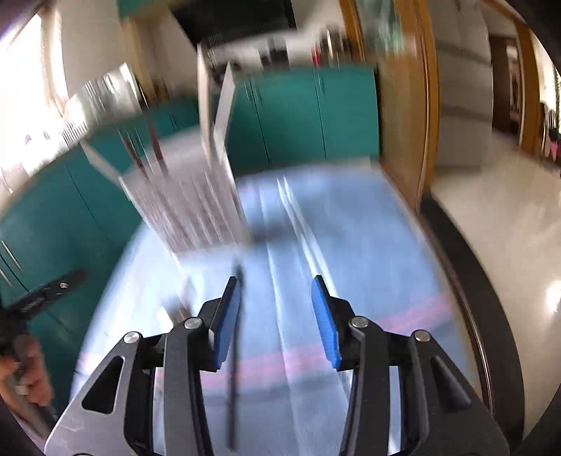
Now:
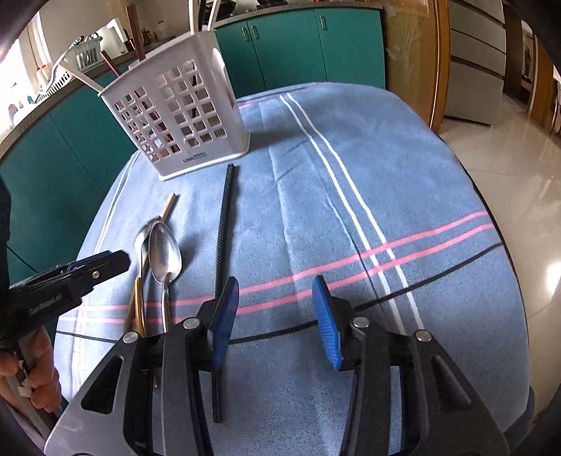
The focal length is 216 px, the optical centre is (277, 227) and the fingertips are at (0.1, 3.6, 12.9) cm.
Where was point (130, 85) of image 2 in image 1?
[148, 179]
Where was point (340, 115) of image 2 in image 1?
[330, 211]
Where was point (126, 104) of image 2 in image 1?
[144, 193]
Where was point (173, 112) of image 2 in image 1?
[186, 209]
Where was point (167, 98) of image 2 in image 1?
[181, 198]
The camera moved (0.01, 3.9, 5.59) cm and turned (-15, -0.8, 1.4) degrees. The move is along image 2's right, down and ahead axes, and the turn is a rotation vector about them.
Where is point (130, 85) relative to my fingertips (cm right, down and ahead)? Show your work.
In image 1: (148, 179)
Lens distortion: too large to triangulate
Estimated depth ≈ 14.9 cm
Right of the camera ≈ -15.4 cm
Down from the camera ≈ -14.9 cm
From the fingertips = (right, down, depth) - fingertips = (-15.4, -14.9, 14.9) - (0.1, 3.6, 12.9) = (-15.5, -18.5, 2.0) cm
Between the fingers? no
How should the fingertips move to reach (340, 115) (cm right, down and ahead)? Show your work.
In image 1: (330, 211)
Lens distortion: too large to triangulate
Estimated depth ≈ 25.6 cm
Right of the camera ≈ 8.6 cm
Down from the camera ≈ -15.2 cm
From the fingertips = (right, down, depth) - fingertips = (8.6, -15.2, 25.6) - (0.1, 3.6, 12.9) = (8.5, -18.8, 12.7) cm
Between the fingers? no
